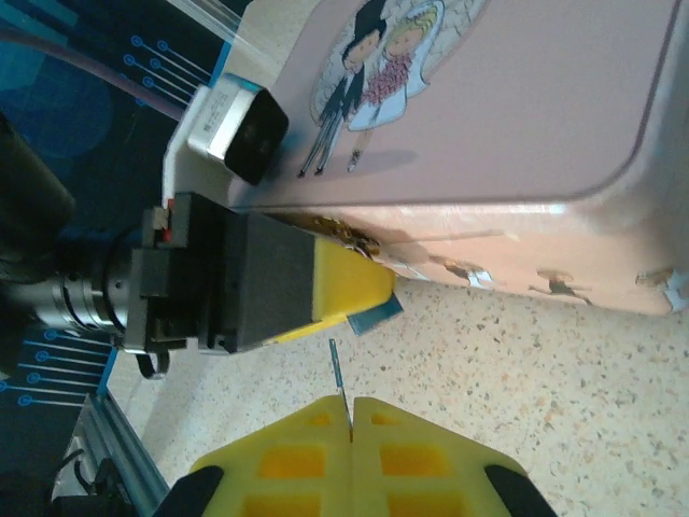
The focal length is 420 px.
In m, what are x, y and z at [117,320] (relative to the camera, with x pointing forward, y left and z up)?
(0.200, 0.109, -0.027)

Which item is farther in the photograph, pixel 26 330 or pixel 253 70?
pixel 253 70

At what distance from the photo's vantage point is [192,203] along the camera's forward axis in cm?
17.0

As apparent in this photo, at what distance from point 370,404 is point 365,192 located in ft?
0.325

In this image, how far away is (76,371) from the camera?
71.4 centimetres

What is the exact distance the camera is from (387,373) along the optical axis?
263mm

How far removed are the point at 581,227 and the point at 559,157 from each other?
0.019m

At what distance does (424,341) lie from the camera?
25.0 centimetres

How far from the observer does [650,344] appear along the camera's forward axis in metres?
0.169

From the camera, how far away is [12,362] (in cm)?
21.9

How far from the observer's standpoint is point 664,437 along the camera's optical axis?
0.513 feet

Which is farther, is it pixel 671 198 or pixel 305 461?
pixel 671 198

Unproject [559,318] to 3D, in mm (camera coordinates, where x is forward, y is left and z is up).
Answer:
(198, -101, -26)

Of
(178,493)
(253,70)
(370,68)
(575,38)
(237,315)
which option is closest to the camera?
(178,493)

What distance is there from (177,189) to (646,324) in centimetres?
21.1

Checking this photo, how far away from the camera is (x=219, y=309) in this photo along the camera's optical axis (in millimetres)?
185

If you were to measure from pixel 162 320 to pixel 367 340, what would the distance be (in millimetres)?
147

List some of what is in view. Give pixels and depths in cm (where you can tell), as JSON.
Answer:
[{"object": "pink box", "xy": [517, 120], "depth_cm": 12.4}, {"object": "key", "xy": [337, 369]}, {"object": "padlock", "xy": [377, 310], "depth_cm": 18.8}]
